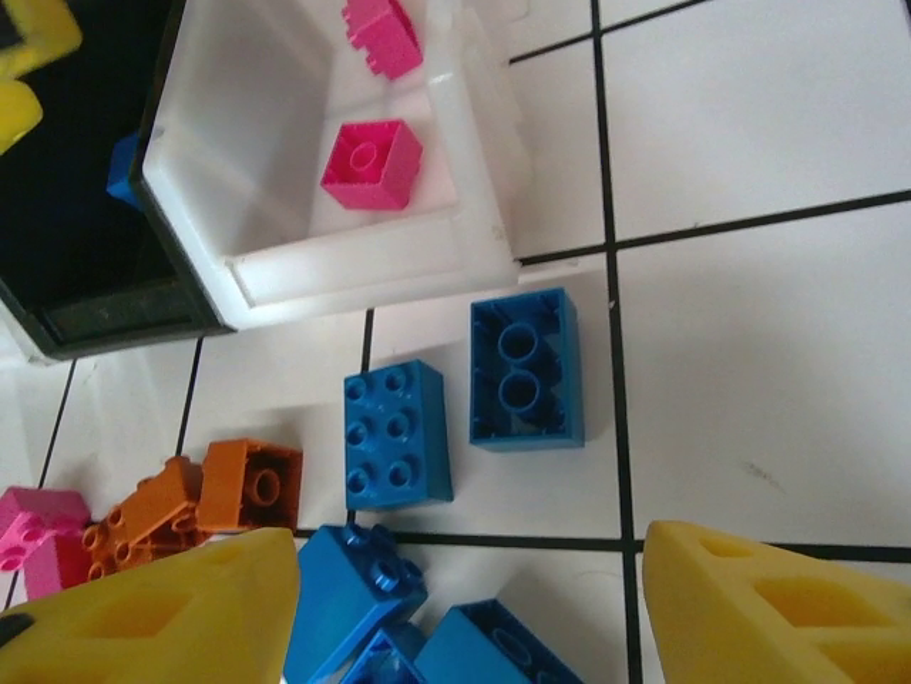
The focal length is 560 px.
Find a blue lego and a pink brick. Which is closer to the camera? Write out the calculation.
Blue lego: at (527, 364), depth ~ 17.5 cm
Pink brick: at (375, 160), depth ~ 22.7 cm
Comparison: 17.5 < 22.7
Answer: blue lego
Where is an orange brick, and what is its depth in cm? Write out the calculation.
Position in the image: (251, 478)
Opposite edges: (204, 482), (298, 492)
Size in the image = sqrt((298 - 204)**2 + (492 - 482)**2) = 95 px
Physical size ~ 3.5 cm
Distance = focal length * physical size / size in the image = 560 * 3.5 / 95 = 20.6 cm
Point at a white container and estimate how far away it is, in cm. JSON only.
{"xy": [266, 77], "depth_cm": 24.8}
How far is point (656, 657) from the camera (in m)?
0.154
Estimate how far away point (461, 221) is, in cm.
17.5
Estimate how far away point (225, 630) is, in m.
0.068
